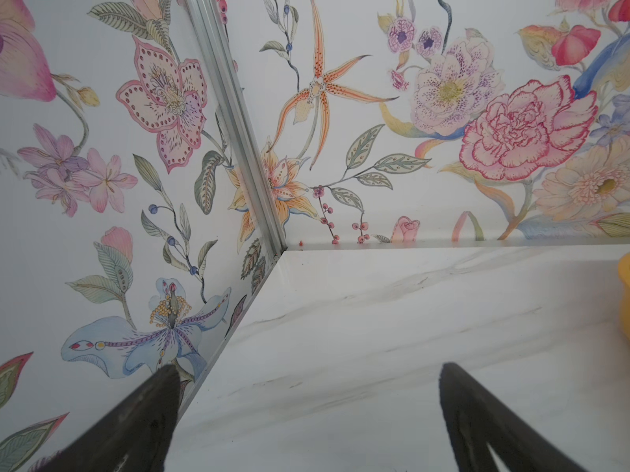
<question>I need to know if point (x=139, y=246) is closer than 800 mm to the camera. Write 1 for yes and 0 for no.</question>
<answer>1</answer>
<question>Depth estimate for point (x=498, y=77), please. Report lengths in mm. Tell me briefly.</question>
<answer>Maybe 361 mm.</answer>
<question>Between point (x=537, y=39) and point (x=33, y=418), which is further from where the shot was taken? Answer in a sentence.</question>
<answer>The farther one is point (x=537, y=39).</answer>
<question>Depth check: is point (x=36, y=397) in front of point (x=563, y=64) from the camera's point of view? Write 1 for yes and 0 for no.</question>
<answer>1</answer>
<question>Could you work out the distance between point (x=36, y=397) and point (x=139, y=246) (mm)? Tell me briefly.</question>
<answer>Close to 158 mm.</answer>
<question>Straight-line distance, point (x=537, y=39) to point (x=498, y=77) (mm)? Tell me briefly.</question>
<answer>approx 51 mm</answer>
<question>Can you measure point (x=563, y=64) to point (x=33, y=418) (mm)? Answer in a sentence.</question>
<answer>My estimate is 682 mm.</answer>
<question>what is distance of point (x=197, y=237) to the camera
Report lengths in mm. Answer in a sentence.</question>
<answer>I'd estimate 413 mm.</answer>
